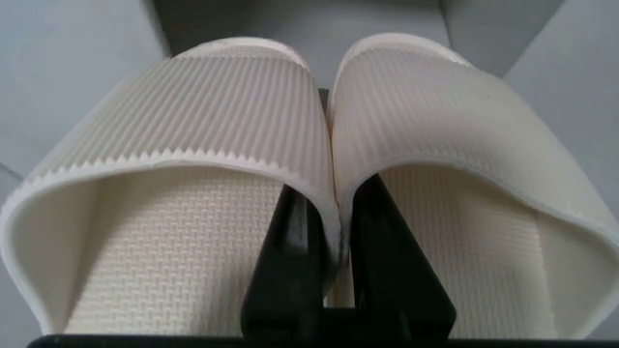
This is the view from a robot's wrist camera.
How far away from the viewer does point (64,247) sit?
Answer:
10.5 centimeters
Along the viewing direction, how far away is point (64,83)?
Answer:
23.5 centimeters
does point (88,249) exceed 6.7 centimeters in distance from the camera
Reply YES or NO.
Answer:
YES
